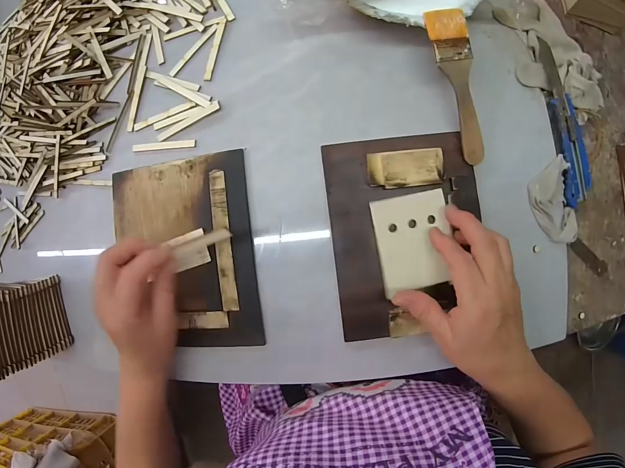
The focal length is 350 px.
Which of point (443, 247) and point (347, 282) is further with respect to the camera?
point (347, 282)

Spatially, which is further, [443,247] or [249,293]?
[249,293]

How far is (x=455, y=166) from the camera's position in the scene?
309 mm

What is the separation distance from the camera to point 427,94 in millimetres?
319

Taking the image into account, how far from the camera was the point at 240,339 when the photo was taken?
334 mm

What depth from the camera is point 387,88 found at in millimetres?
323

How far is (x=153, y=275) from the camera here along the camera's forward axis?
10.22 inches

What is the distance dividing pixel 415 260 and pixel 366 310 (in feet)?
0.21

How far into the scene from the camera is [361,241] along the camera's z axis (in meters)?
0.32

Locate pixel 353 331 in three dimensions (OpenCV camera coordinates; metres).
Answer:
(0.039, 0.093, 0.321)

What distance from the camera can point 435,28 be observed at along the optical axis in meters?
0.26

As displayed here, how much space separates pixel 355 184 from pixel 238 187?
113mm

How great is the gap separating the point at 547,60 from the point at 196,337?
50.5cm

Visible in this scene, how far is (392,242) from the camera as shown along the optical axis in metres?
0.31

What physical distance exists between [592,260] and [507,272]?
7.29 inches

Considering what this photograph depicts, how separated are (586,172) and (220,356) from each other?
450 mm

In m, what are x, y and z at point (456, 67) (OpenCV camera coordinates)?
(0.133, -0.151, 0.274)

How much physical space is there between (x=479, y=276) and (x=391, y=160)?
0.13 m

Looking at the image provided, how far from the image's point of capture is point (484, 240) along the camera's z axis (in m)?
0.26

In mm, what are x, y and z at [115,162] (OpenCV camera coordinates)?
(-225, -77, 347)
